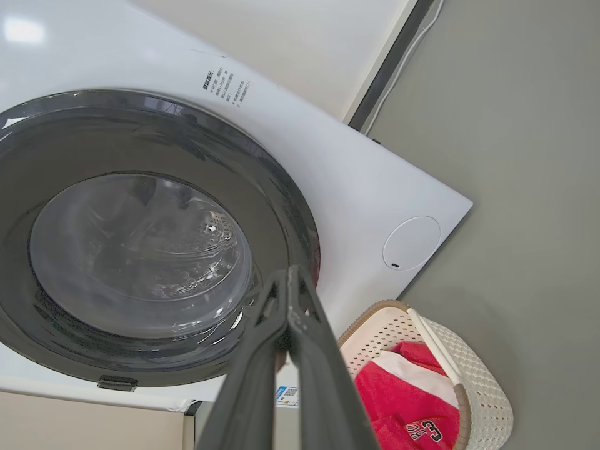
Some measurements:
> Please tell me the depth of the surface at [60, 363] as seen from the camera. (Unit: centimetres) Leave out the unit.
44.8
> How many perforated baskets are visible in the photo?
One basket
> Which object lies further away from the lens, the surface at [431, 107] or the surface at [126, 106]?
surface at [431, 107]
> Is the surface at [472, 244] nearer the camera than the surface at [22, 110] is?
No.
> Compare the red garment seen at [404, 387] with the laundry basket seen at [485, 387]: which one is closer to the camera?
laundry basket
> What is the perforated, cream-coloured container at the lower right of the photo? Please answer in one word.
Basket
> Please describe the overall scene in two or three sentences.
The photo shows a white front-loading washing machine with a large, dark-rimmed round door, seen at a tilted angle. Beside it on a grey floor stands a cream perforated basket holding red and white fabric. A dark gripper extends into the view from the bottom edge.
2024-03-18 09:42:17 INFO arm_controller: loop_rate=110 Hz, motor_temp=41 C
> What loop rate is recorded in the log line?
110 Hz
